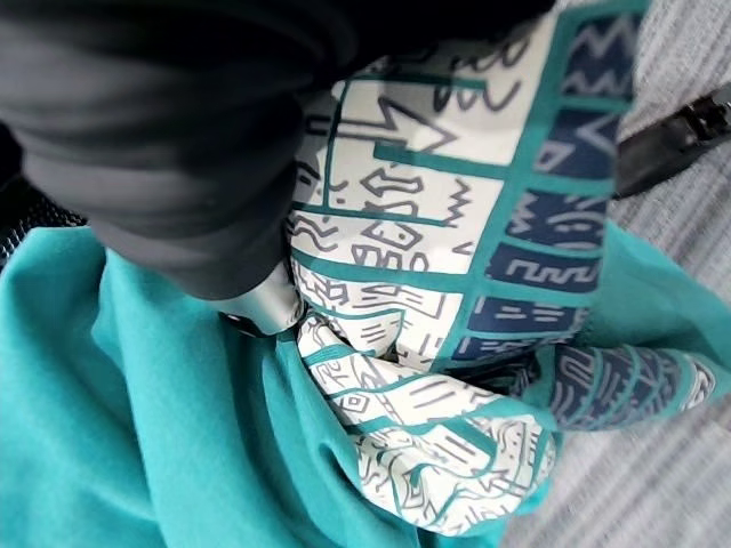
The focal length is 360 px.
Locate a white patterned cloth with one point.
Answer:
[456, 285]

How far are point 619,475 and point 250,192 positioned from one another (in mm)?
576

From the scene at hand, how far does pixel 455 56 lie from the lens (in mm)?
54

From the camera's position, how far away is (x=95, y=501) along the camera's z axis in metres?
0.082

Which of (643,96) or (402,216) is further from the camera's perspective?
(643,96)

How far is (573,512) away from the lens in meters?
0.475

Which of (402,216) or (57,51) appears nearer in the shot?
(57,51)

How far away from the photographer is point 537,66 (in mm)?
52

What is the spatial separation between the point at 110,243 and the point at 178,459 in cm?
4.8

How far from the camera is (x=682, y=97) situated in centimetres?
40.3

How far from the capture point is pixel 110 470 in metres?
0.079

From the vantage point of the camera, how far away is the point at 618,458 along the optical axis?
447 mm

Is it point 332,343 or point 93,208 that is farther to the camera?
point 332,343

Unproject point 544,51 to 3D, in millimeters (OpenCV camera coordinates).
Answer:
(27, -33, 50)

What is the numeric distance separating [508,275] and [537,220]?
0.012m

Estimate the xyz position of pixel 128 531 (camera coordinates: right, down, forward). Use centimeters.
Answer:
(-5.2, 5.7, 8.6)

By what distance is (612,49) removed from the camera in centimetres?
6.0

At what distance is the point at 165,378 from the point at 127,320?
1.5 cm
